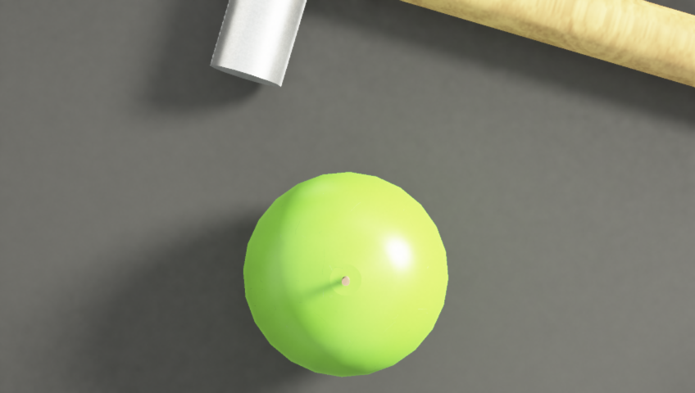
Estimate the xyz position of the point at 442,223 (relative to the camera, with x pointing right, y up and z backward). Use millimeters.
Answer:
(36, -10, -435)

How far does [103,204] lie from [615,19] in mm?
199

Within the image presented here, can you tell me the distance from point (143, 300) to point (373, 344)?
0.339 ft

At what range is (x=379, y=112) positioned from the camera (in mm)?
435

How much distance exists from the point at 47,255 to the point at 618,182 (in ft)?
0.710

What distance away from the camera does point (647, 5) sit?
0.415 meters

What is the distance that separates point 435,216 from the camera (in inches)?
17.12

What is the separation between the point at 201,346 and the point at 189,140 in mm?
78

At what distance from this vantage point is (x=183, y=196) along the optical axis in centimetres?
43.5

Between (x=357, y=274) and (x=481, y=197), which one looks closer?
(x=357, y=274)

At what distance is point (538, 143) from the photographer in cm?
43.5

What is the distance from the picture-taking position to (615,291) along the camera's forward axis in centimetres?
43.5

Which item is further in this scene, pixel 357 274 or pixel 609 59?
pixel 609 59

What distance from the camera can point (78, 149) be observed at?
43.5cm

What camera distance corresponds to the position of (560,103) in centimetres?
43.5

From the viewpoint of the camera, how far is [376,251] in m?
0.371

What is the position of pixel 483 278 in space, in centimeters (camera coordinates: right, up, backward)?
(5.1, -3.1, -43.5)

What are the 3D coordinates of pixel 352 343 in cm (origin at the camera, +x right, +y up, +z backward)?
(0.2, -4.8, -37.5)

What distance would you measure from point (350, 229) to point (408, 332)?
0.132 ft

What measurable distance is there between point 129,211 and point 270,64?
79 mm
